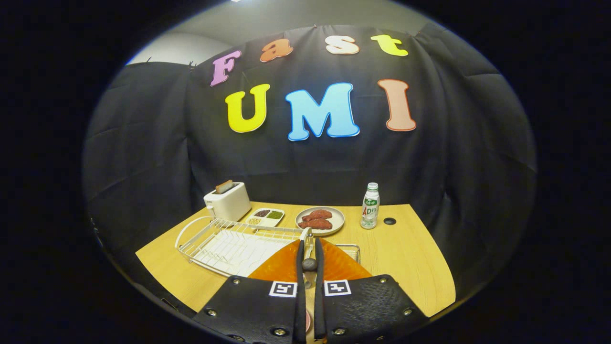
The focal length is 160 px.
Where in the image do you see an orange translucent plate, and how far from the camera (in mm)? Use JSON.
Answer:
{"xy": [281, 265], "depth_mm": 86}

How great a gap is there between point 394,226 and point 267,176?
70.1 centimetres

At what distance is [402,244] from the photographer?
418 mm

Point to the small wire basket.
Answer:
[352,248]

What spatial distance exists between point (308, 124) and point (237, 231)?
647mm

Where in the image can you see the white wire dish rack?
[229,246]

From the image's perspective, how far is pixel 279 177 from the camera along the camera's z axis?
0.840 meters

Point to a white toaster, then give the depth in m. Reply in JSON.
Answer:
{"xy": [228, 200], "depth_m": 0.616}

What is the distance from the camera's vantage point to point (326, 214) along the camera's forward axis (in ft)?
2.171

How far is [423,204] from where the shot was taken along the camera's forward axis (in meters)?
0.688

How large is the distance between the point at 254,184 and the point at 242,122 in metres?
0.435

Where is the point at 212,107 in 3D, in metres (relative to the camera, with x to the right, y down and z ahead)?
(-0.658, -0.545, 0.798)

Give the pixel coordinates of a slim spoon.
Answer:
(309,263)

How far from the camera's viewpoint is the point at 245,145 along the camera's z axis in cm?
83.7

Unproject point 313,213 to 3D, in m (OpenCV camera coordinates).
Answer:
(0.013, 0.178, 0.682)

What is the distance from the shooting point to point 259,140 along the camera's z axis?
80.8cm

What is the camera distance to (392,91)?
21.76 inches

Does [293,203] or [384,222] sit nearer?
[384,222]

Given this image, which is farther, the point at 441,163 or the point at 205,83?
the point at 205,83

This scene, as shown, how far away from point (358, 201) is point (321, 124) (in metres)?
0.472

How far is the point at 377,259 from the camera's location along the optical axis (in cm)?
37.6

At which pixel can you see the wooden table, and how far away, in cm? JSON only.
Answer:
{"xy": [405, 258], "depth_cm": 34.6}

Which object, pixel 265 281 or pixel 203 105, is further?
pixel 203 105
